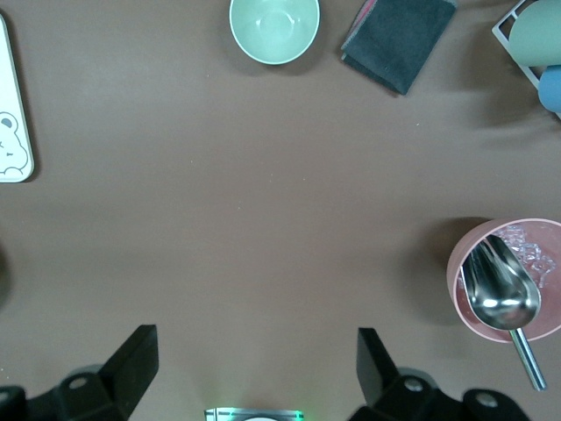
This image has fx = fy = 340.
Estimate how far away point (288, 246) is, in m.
0.580
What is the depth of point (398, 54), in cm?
48.5
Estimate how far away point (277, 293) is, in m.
0.601
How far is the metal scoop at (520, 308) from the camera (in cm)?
47.7
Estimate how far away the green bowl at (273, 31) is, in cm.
46.1
